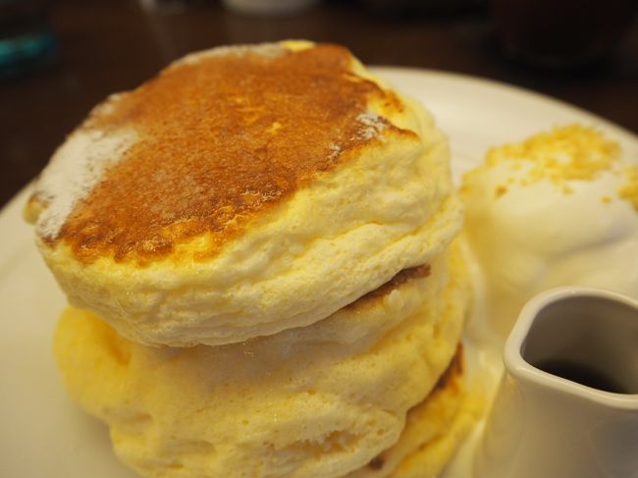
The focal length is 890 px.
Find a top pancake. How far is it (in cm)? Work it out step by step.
Location: (242, 195)
Edges: (39, 239), (446, 151)
Apparent size = √((446 − 39)² + (239 − 151)²) = 416 px
Physical size ≈ 10.3 cm
Distance from the camera = focal length × physical size / apparent size = 890 × 10.3 / 416 = 22.0 cm
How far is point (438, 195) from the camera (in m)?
0.235
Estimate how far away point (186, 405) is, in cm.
22.5
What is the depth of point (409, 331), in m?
0.238
